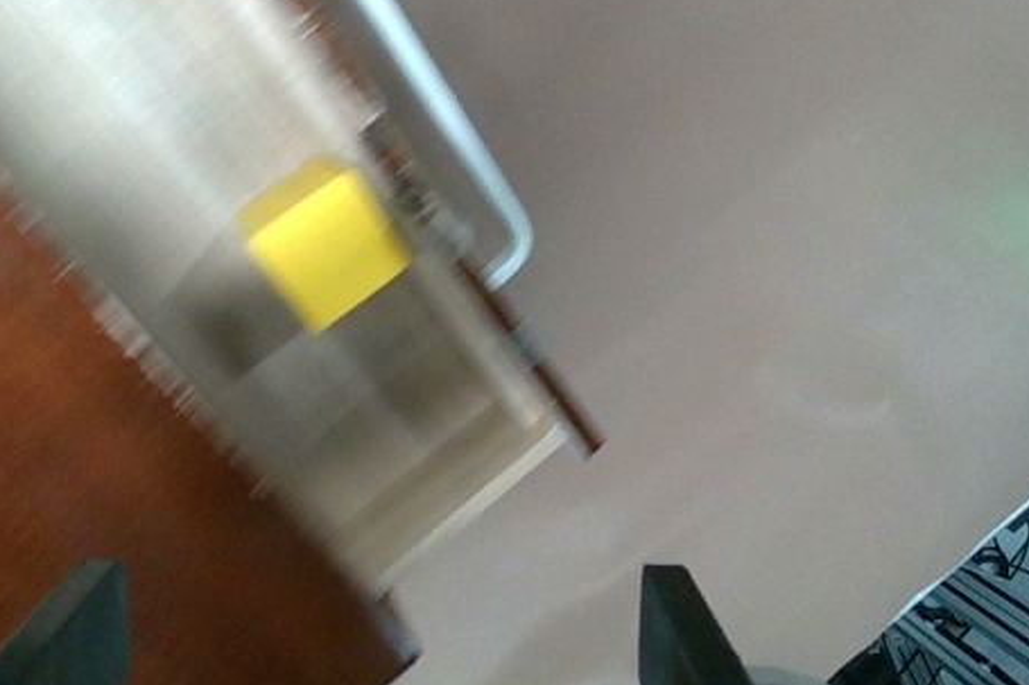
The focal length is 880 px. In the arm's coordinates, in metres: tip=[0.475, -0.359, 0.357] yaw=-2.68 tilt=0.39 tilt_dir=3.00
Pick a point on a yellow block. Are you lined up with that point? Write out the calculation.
Yellow block: at (322, 243)
Going straight down, the gripper lands at: (232, 253)
Offset right in the picture ≈ 0.033 m
Offset up in the picture ≈ 0.012 m
Picture right, in the arm's axes = (cos(yaw), sin(yaw)) = (cos(-2.68), sin(-2.68)) = (-0.895, -0.445)
Picture up, in the arm's axes = (-sin(yaw), cos(yaw)) = (0.445, -0.895)
Move = offset right × picture right + offset up × picture up = 0.033 × (-0.895, -0.445) + 0.012 × (0.445, -0.895) = (-0.024, -0.025) m
Goal = tip + move = (0.475, -0.359) + (-0.024, -0.025) = (0.451, -0.384) m
Distance to move = √((-0.024)² + (-0.025)²) = 0.035 m
Lined up (within 0.02 m)? 0.035 ≥ 0.02, so no
